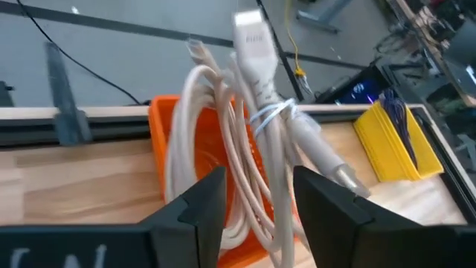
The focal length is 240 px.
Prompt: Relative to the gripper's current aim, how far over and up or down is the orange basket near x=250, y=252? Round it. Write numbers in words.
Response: Left zero centimetres, down eleven centimetres.

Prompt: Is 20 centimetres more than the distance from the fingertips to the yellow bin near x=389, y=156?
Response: No.

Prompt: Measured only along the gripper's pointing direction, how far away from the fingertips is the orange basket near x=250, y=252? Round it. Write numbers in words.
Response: Six centimetres.

